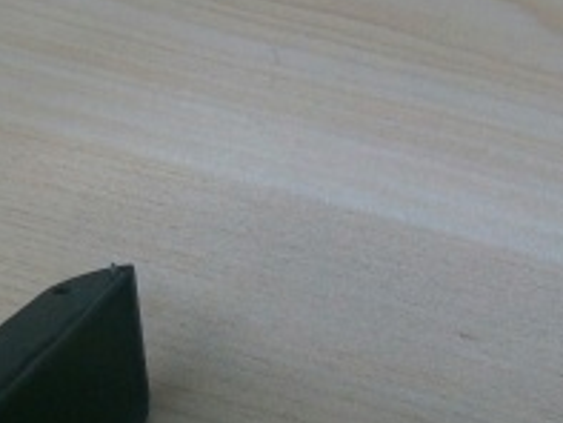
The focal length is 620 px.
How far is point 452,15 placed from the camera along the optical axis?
0.462 ft

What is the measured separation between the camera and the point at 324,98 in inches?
5.18

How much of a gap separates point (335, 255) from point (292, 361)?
0.069ft

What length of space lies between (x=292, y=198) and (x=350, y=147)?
0.053 feet

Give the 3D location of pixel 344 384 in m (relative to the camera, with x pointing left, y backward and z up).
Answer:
(-0.010, -0.100, -0.028)

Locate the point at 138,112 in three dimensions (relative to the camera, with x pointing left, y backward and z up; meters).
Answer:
(0.029, -0.134, 0.020)

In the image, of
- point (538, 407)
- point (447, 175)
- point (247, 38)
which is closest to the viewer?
point (538, 407)

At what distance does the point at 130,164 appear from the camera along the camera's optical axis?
127 mm

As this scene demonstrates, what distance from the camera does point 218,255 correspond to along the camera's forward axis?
0.115 m

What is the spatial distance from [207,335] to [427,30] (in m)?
0.083

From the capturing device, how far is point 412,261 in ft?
0.361

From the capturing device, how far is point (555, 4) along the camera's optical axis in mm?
140

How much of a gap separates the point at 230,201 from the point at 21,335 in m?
0.060

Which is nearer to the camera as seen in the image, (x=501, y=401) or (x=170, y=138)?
(x=501, y=401)

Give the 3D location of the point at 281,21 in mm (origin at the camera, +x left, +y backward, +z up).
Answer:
(-1, -144, 43)

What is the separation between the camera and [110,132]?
132mm

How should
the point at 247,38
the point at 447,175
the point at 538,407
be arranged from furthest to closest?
1. the point at 247,38
2. the point at 447,175
3. the point at 538,407

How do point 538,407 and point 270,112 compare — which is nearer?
point 538,407

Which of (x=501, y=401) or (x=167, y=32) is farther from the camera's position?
(x=167, y=32)

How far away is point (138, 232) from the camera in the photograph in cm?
11.9

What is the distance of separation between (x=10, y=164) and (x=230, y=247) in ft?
0.160

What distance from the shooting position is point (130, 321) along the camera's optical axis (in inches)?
3.14
